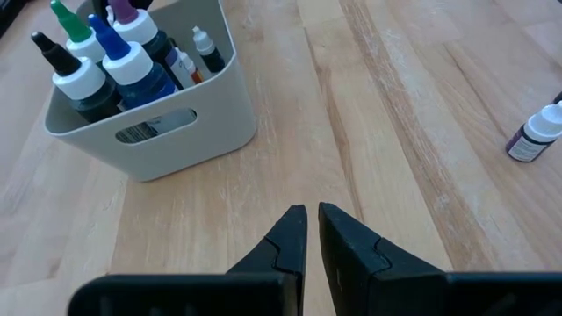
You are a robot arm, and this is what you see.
In the end effector frame, the vertical misalignment between the approach axis and the small bottle seen at [539, 132] is 1.4 cm up.
The remaining forward travel before the fingers are even with the small bottle seen at [539, 132] is 7.0 cm.
The camera is separated from the white cap seen at [79, 84] by 18.0 cm.
Taken left-right from the claw, the small bottle seen at [539, 132] is located 14.5 cm to the right.
The arm's lateral step to align the jaws with the white cap seen at [79, 84] is 14.1 cm to the left.
